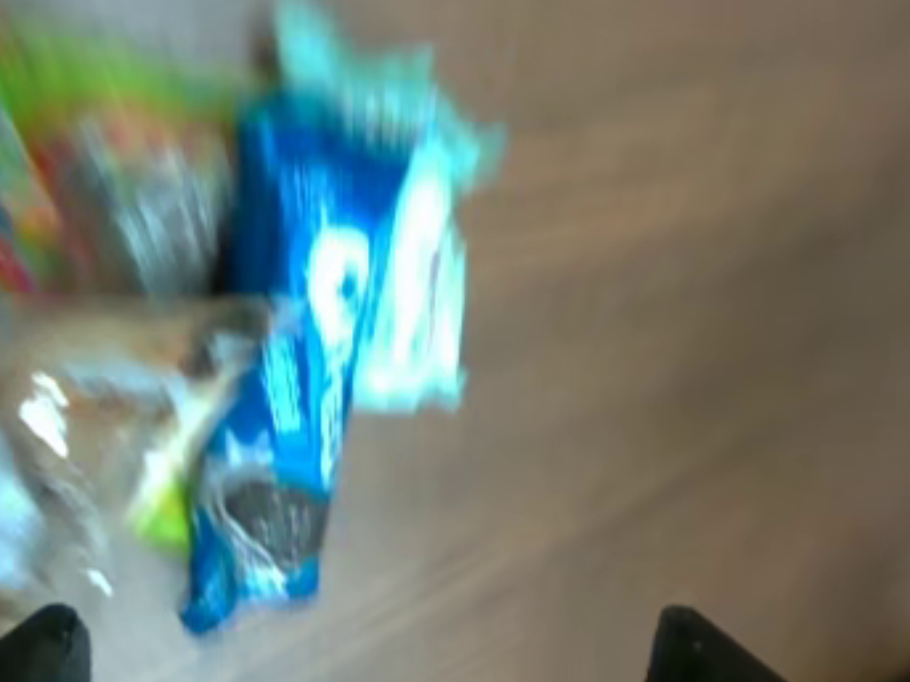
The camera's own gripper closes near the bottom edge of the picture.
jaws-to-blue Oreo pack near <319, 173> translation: left 0.01 meters, up 0.01 meters, forward 0.18 meters
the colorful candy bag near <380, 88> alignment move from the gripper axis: right 0.01 meters, up 0.03 meters
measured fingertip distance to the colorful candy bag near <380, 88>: 0.20 meters
